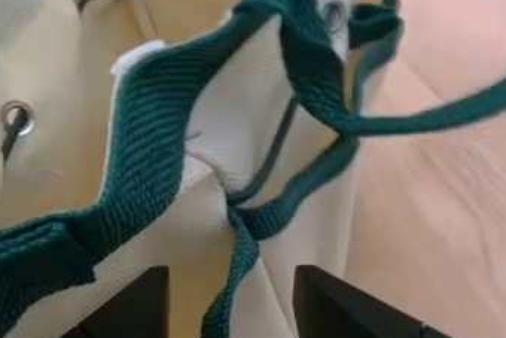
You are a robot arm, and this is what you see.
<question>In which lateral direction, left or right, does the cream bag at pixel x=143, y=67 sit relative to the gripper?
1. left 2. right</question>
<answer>1. left</answer>
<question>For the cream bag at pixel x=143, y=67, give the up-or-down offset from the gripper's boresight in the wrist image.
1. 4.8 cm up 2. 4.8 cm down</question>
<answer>1. 4.8 cm up</answer>
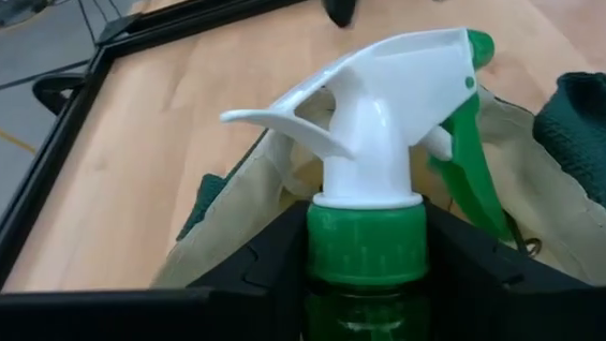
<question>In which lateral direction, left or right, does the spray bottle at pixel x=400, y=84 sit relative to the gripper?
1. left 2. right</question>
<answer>2. right</answer>
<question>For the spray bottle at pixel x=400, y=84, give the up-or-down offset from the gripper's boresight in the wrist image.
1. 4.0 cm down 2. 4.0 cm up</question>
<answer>2. 4.0 cm up</answer>
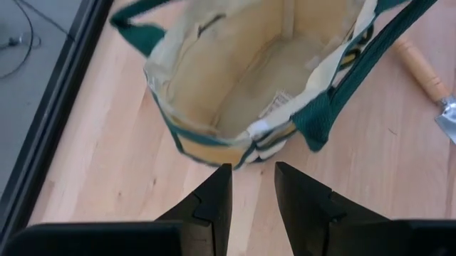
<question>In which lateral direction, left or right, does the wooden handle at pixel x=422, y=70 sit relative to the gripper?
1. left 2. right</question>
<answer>2. right</answer>
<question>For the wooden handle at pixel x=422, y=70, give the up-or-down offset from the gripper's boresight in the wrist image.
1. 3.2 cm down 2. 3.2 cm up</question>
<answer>2. 3.2 cm up</answer>
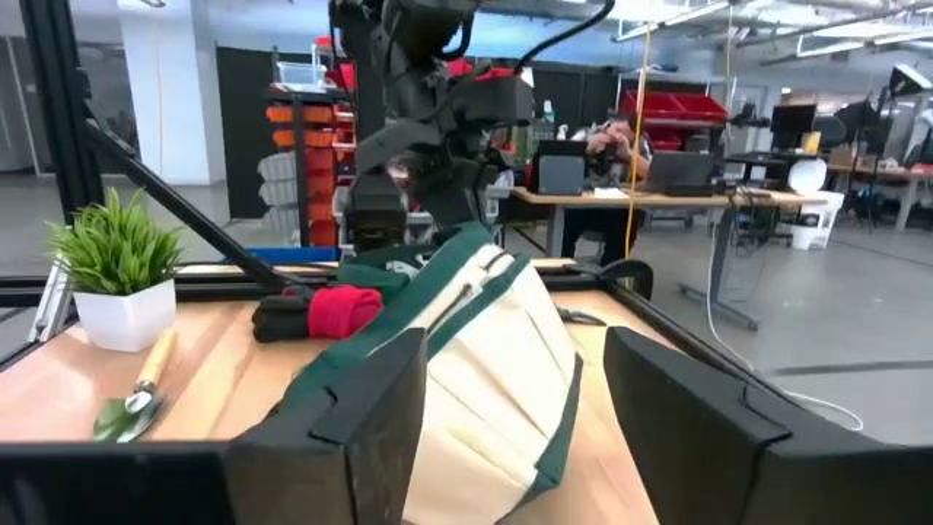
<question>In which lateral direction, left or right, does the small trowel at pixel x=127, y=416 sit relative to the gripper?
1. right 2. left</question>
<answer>2. left</answer>
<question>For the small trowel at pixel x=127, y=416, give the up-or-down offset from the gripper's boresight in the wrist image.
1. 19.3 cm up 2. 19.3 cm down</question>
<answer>2. 19.3 cm down</answer>
